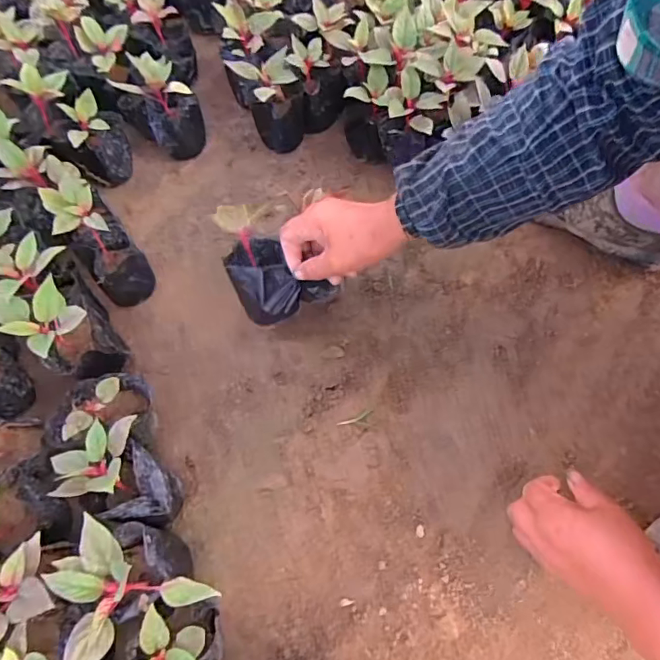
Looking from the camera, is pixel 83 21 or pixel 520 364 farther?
pixel 83 21

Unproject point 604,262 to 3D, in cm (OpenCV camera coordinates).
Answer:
(35.3, -8.7, 61.8)

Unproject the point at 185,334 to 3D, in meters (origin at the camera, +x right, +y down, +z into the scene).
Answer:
(-0.166, 0.005, 0.590)

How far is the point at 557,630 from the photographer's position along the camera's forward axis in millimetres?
433

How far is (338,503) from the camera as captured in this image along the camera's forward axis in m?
0.501

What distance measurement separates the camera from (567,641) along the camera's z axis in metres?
0.429

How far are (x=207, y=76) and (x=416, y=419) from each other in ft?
2.052

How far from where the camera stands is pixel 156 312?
608 mm

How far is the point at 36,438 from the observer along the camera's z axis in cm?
51.3

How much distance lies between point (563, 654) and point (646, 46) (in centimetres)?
47.4

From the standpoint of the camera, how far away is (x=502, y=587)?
451 mm

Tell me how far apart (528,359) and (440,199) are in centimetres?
23.9

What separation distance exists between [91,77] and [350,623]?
0.750 meters

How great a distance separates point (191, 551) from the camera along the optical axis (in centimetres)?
48.7

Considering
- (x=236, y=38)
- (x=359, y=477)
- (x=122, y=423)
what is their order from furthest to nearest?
(x=236, y=38) > (x=359, y=477) > (x=122, y=423)

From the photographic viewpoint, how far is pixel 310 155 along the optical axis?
28.31 inches

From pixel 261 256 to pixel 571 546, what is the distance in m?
0.417

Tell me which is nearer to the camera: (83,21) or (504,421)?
(504,421)

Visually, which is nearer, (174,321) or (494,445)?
(494,445)

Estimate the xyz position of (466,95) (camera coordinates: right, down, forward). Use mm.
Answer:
(169, -289, 606)

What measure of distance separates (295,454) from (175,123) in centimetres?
46.6

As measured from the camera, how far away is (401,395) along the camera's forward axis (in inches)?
21.61

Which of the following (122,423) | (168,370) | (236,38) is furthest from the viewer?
(236,38)
